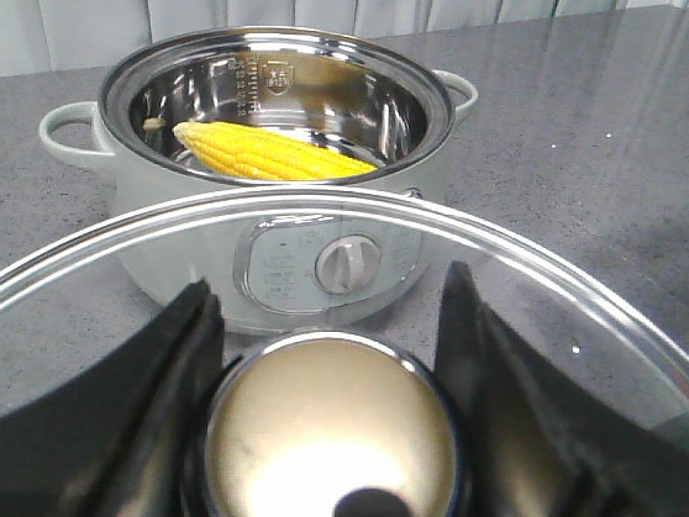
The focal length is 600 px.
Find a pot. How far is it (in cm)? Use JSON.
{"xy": [337, 93], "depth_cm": 50.9}
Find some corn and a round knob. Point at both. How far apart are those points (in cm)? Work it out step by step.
Corn: pixel (236, 149), depth ≈ 43.4 cm
Round knob: pixel (348, 260), depth ≈ 34.3 cm
Offset in the image plane ≈ 10.6 cm
Depth offset = 43.4 - 34.3 = 9.1 cm
Distance = √(offset in the image plane² + depth offset²) = √(10.6² + 9.1²) = 14.0 cm
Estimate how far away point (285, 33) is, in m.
0.502
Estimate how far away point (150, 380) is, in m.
0.083
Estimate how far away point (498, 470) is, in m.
0.090
